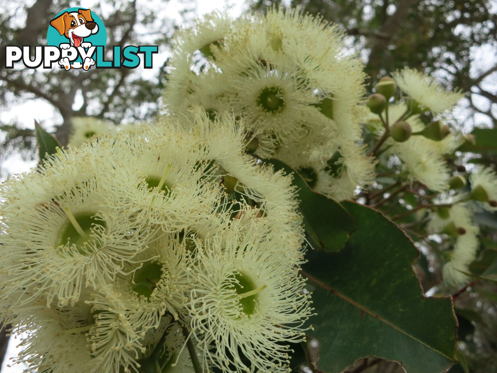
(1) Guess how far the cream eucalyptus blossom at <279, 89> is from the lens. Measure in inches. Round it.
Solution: Around 9 inches.
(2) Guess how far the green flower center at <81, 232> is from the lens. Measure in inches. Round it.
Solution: Around 7 inches.
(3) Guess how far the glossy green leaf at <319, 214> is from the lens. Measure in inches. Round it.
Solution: Around 8 inches.
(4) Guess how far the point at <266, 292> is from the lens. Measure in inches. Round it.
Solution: Around 7 inches.
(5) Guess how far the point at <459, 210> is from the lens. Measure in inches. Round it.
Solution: Around 12 inches.
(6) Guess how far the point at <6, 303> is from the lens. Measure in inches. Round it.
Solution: Around 6 inches.
